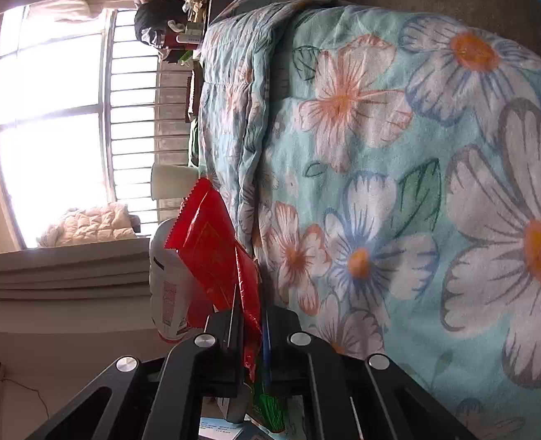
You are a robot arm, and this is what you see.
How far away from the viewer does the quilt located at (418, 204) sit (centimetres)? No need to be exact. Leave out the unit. 8
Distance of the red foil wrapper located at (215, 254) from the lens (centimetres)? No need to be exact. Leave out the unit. 14
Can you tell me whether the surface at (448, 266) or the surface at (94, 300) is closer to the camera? surface at (448, 266)
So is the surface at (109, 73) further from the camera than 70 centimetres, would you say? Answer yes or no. yes
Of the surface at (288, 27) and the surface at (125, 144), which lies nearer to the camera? surface at (288, 27)
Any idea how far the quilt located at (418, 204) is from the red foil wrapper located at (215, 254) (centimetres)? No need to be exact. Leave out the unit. 11
